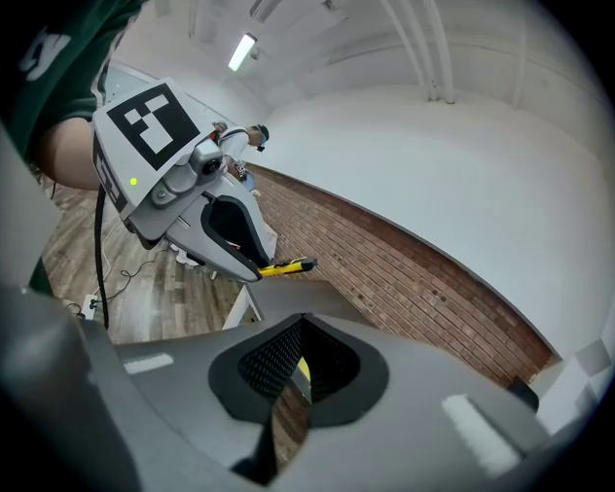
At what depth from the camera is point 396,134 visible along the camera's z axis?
990 millimetres

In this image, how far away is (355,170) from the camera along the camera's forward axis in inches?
47.12

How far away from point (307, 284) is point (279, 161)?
1917 mm

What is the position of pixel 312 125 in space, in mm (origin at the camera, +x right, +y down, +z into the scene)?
(77, -1728, 1760)

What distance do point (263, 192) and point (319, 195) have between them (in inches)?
50.10

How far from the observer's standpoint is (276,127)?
251.1 cm

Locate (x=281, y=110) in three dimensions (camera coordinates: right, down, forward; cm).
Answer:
(-60.7, -319.1, 268.5)

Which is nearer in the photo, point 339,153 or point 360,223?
point 360,223

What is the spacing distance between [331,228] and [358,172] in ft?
1.86

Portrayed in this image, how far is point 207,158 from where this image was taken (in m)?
0.09

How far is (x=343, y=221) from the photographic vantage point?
132.7cm

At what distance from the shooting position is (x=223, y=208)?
146 millimetres

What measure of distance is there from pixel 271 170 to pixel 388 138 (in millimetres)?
1807

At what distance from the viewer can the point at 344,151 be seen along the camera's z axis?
1.31 m

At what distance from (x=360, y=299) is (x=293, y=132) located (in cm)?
253.8

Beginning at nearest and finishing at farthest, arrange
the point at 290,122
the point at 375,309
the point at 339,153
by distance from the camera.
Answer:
1. the point at 375,309
2. the point at 339,153
3. the point at 290,122

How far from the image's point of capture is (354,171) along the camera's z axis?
1.20 metres

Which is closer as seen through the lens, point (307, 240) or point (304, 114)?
point (307, 240)

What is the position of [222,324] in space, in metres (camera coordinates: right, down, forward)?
(-0.732, 0.678, 1.082)

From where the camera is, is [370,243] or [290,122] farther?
[290,122]

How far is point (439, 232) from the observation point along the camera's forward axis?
28.70 inches

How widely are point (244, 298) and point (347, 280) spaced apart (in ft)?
2.69

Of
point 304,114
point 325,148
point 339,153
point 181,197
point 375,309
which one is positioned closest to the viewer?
point 181,197
